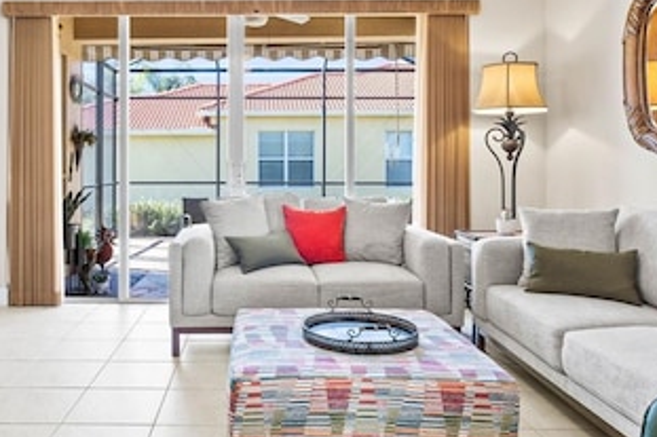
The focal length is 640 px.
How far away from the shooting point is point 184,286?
3603 mm

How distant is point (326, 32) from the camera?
508 cm

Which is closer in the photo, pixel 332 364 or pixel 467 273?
pixel 332 364

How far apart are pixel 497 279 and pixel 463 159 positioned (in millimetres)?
1542

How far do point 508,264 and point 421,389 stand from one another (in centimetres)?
168

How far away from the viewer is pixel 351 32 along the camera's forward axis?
199 inches

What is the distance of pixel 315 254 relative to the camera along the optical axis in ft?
13.5

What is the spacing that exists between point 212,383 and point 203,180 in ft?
7.55

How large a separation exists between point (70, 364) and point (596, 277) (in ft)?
8.97

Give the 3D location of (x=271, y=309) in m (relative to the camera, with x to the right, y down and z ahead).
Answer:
(-0.31, 0.46, 3.28)

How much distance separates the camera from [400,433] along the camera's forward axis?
7.07 feet

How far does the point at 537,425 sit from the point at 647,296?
888 mm

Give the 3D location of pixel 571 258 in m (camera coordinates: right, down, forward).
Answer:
(1.17, 0.19, 3.40)

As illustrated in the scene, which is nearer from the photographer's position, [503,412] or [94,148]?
[503,412]

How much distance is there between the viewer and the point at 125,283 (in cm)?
495

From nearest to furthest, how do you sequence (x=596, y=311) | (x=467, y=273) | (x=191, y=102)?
(x=596, y=311) < (x=467, y=273) < (x=191, y=102)

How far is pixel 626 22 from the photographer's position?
3.99 meters

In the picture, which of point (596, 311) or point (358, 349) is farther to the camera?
point (596, 311)

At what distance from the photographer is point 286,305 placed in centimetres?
364

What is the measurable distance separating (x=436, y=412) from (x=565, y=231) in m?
1.82

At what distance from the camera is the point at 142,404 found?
2.89 meters

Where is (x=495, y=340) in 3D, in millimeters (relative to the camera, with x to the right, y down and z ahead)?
(864, 650, 3655)

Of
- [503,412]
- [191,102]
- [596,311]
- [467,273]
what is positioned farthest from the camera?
[191,102]
